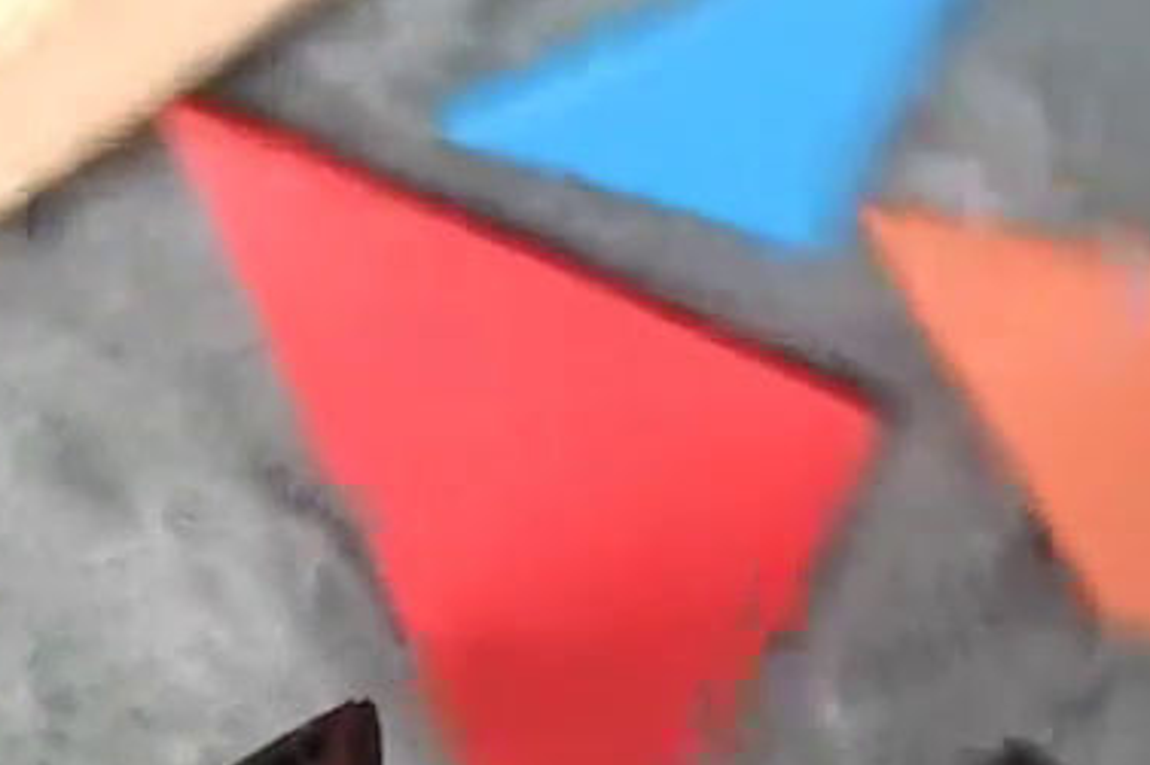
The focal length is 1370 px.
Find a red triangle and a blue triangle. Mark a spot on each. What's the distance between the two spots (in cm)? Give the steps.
Red triangle: pixel (599, 495), depth ≈ 12.8 cm
Blue triangle: pixel (742, 105), depth ≈ 11.5 cm
Difference in the image plane ≈ 3.4 cm
Depth difference = 12.8 - 11.5 = 1.3 cm
Straight-line distance = √(difference in the image plane² + depth difference²) = √(3.4² + 1.3²) = 3.6 cm
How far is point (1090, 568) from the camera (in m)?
0.13
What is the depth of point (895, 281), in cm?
13.1
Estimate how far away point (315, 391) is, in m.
0.13
